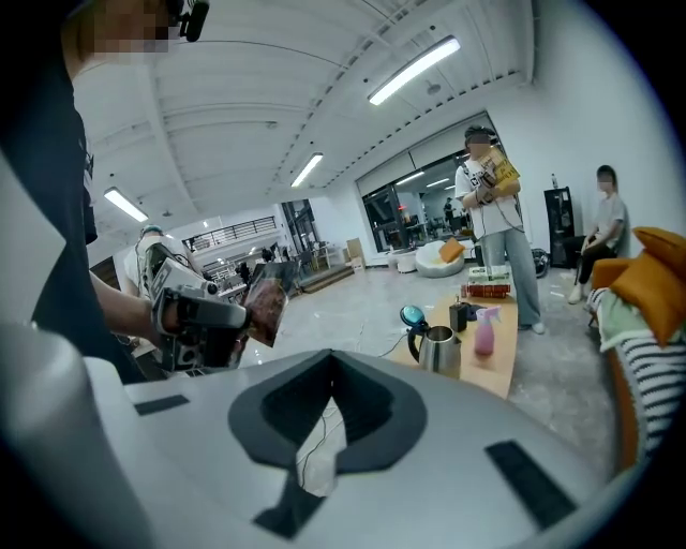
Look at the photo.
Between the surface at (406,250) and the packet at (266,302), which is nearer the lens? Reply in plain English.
Comparing the packet at (266,302) with the surface at (406,250), the nearer to the camera is the packet at (266,302).
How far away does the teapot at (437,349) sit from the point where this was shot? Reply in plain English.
The teapot at (437,349) has a depth from the camera of 1.4 ft.
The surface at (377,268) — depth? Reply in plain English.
The surface at (377,268) lies at roughly 14.5 ft from the camera.
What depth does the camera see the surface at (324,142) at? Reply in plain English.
Relative to the camera, the surface at (324,142) sits at a depth of 8.1 ft.
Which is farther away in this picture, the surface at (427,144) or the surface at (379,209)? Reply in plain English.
Depth comparison of the surface at (427,144) and the surface at (379,209): the farther is the surface at (379,209).
